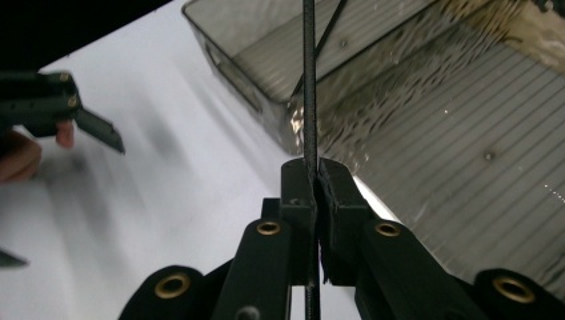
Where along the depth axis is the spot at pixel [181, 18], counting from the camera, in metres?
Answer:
0.377 m
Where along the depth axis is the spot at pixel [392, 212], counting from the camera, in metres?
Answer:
0.221 m
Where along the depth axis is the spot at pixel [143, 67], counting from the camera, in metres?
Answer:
0.343 m
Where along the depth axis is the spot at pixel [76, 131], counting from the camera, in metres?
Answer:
0.310 m
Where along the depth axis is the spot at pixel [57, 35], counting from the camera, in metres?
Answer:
0.403 m
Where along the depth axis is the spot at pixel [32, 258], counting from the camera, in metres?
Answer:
0.249 m
